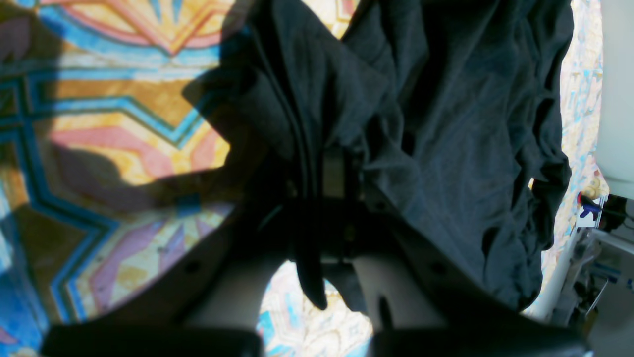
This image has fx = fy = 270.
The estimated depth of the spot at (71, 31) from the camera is 2.6 inches.
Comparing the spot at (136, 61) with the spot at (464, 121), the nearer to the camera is the spot at (136, 61).
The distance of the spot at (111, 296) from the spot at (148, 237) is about 0.8 inches.
